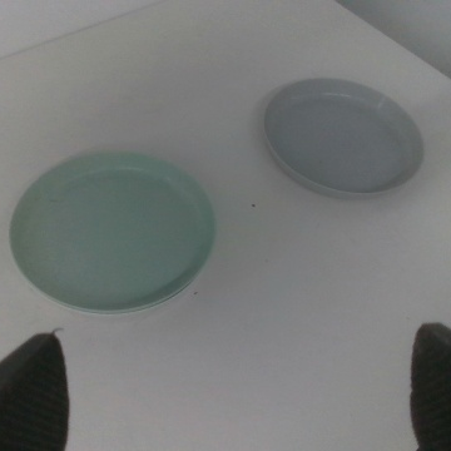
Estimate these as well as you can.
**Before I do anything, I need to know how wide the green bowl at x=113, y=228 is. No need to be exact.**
19 centimetres

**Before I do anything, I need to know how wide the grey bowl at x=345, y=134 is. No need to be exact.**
18 centimetres

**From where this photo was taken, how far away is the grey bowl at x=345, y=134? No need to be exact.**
66 centimetres

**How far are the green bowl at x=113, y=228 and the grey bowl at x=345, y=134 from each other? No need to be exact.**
29 centimetres

